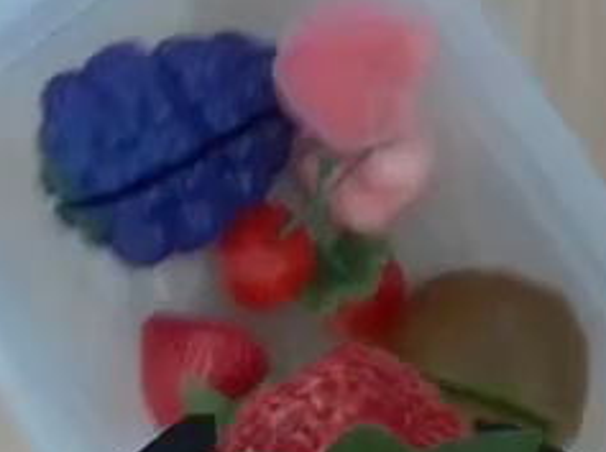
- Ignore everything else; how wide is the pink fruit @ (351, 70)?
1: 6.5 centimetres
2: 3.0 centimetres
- 2
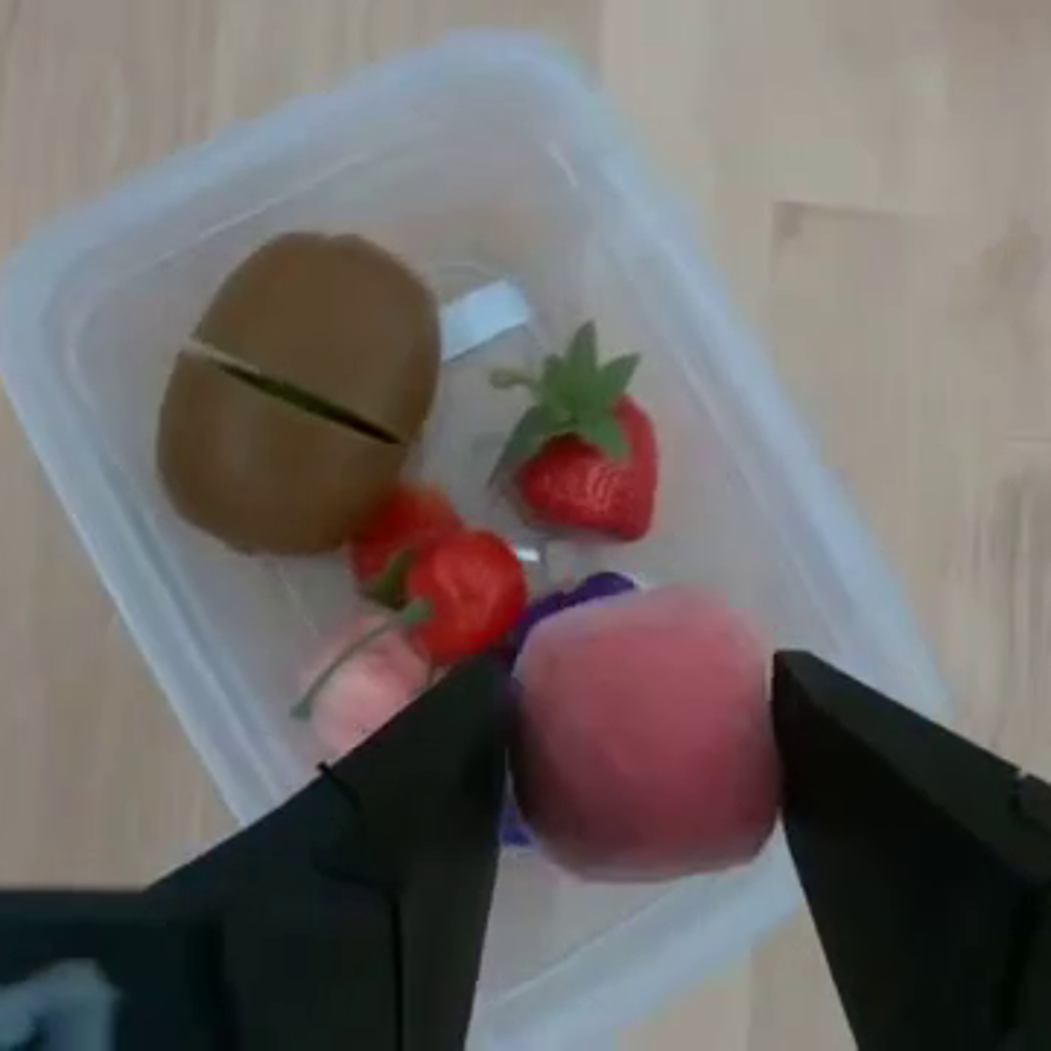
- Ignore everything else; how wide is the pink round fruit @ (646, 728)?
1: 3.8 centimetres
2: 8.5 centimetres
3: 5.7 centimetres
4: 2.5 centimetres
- 4
